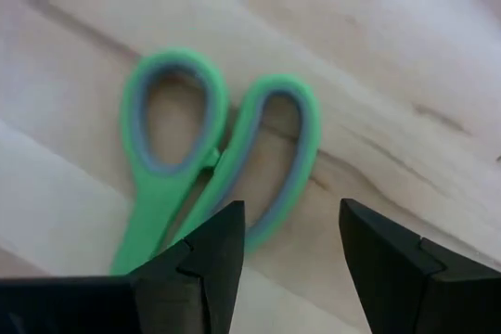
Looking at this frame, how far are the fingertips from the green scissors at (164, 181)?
It's 0.051 metres.
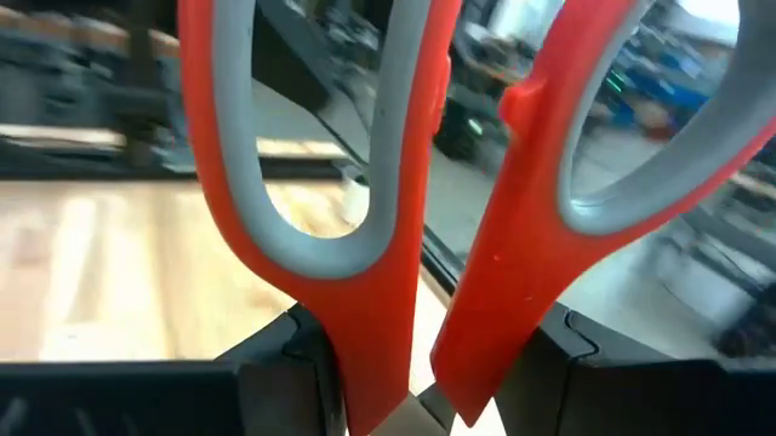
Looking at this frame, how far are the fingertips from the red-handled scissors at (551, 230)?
It's 0.051 metres.
